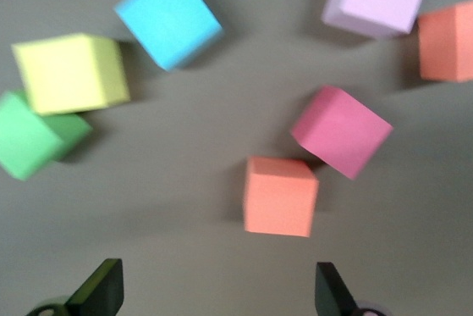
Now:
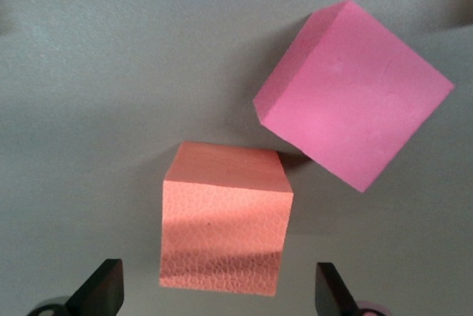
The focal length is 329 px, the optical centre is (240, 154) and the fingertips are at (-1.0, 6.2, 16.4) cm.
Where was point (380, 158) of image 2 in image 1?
[359, 161]
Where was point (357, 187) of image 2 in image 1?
[349, 177]
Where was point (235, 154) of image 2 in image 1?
[282, 161]
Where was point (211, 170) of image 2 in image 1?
[273, 170]
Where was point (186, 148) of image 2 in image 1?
[255, 158]
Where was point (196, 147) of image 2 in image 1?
[260, 158]
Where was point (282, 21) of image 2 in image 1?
[306, 88]
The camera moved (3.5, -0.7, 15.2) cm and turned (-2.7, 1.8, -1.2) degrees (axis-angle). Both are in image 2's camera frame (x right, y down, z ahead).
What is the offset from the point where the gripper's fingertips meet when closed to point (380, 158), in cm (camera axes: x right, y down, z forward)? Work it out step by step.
Match in image 1: (359, 161)
Lens distortion: small
Without the rotation = (359, 161) rotated by (2.7, -1.8, 1.2) degrees = (347, 148)
Parallax in x = 347 - 380 = -33 px
Pixels from centre = 347 - 240 = 107 px
Depth = (focal length * move right - pixels from centre * move ahead) / parallax = (329 * 3.5 - 107 * 15.2) / (-33) = (1151.5 - 1626.4) / (-33) = -474.9 / (-33) = 14.4 cm
Right of the camera = (x - centre x) * depth / focal length = (380 - 240) * 14.4 / 329 = 6.1 cm
Down from the camera = (y - centre y) * depth / focal length = (158 - 154) * 14.4 / 329 = 0.2 cm
Offset = (right, down, depth) - fingertips = (6.1, 0.2, 14.4) - (-1.0, 6.2, 16.4) = (7.1, -6.0, -2.0) cm
If I closed now, would that point be between the fingertips? no
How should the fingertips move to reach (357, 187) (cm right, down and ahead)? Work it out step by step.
Match in image 1: (349, 177)
Lens distortion: small
Without the rotation = (349, 177) rotated by (2.7, -1.8, 1.2) degrees = (337, 163)
Parallax in y = 163 - 187 = -24 px
Pixels from centre = 163 - 154 = 9 px
Depth = (focal length * move down - pixels from centre * move ahead) / parallax = (329 * (-0.7) - 9 * 15.2) / (-24) = (-230.3 - 136.8) / (-24) = -367.1 / (-24) = 15.3 cm
Right of the camera = (x - centre x) * depth / focal length = (357 - 240) * 15.3 / 329 = 5.4 cm
Down from the camera = (y - centre y) * depth / focal length = (187 - 154) * 15.3 / 329 = 1.5 cm
Offset = (right, down, depth) - fingertips = (5.4, 1.5, 15.3) - (-1.0, 6.2, 16.4) = (6.4, -4.7, -1.1) cm
If I closed now, would that point be between the fingertips? no
